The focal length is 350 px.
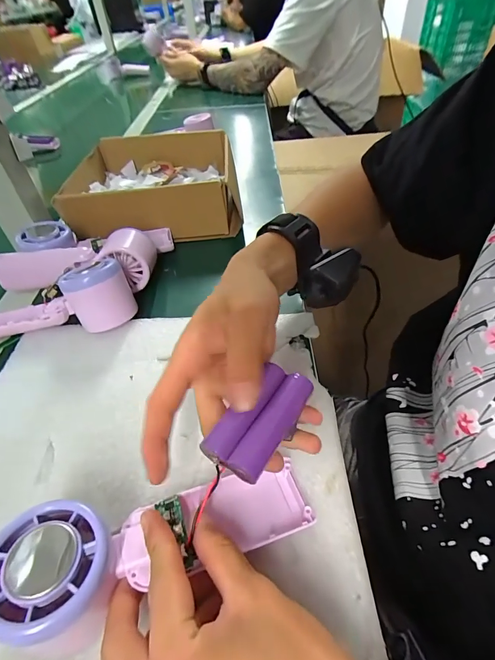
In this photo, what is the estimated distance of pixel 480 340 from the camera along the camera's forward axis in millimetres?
208

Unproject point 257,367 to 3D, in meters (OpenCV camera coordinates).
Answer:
(0.006, 0.021, 0.195)

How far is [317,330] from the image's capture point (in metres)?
0.328

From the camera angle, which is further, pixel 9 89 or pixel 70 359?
pixel 9 89

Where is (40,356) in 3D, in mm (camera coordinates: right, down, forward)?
(-189, 25, 316)

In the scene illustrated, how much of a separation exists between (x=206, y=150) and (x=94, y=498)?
548mm

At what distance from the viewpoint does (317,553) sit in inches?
7.90

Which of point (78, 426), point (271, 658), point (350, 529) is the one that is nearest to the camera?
point (271, 658)

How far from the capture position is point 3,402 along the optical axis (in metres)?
0.286

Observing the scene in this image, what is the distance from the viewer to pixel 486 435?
0.207 metres

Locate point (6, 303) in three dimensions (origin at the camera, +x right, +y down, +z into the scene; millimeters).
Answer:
(-266, -29, 383)

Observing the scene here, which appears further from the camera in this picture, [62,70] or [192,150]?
[62,70]

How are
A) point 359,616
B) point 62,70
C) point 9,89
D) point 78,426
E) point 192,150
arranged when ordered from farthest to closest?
point 62,70 → point 9,89 → point 192,150 → point 78,426 → point 359,616

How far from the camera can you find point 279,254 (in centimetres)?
27.0

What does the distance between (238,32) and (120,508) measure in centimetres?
256.6

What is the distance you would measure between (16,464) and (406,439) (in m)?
0.310

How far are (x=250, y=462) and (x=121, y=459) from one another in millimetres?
116

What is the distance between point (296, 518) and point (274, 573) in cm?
3.0

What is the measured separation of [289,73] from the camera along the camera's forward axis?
1076mm

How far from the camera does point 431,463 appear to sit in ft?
0.922

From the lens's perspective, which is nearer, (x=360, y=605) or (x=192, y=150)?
(x=360, y=605)

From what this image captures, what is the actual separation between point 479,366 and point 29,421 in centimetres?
32.2

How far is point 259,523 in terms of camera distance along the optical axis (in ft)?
0.682
